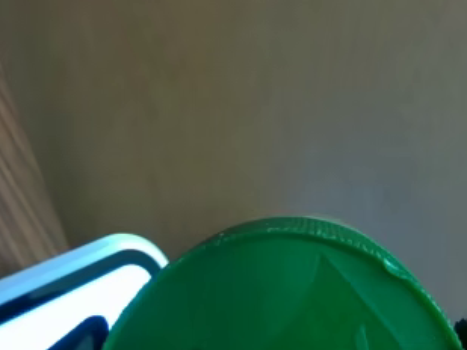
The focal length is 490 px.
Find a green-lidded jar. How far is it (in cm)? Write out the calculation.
Position in the image: (283, 340)
Endpoints: (114, 328), (451, 328)
Apparent size = 451 - 114 = 337 px
Physical size ≈ 5.1 cm
Distance from the camera = focal length · physical size / apparent size = 490 · 5.1 / 337 = 7.4 cm
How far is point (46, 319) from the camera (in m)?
0.165
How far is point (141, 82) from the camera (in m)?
0.274
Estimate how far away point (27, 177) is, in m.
0.273
